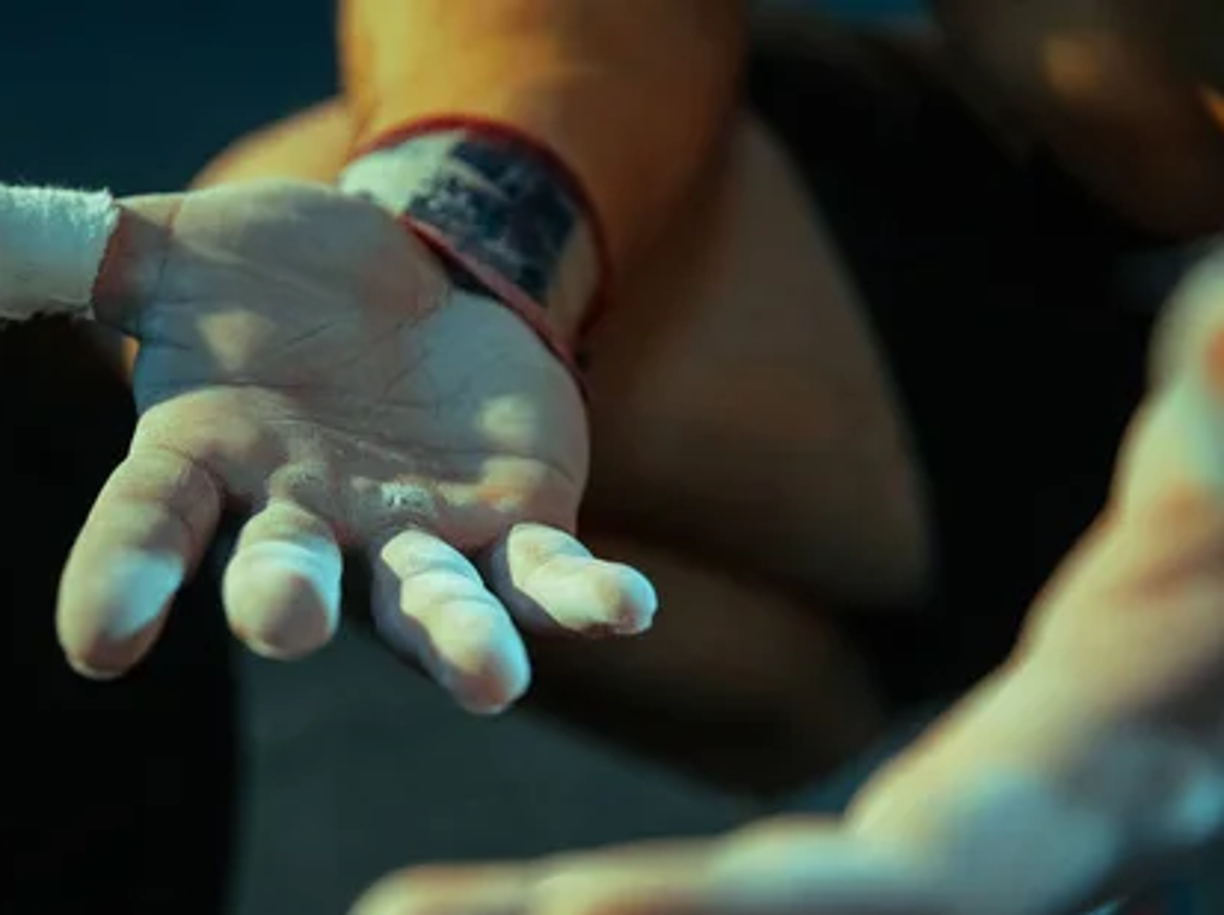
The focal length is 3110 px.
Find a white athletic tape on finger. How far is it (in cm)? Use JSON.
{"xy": [1, 250], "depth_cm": 66.5}
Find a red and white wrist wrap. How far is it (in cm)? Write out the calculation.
Pixel: (493, 217)
Opposite edges: (383, 134), (600, 300)
Apparent size = √((600 - 383)² + (300 - 134)²) = 273 px
Real size ≈ 7.0 cm
Depth = focal length × real size / apparent size = 3110 × 7.0 / 273 = 79.7 cm
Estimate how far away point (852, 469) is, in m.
0.90
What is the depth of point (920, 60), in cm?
98.7
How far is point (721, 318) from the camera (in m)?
0.88
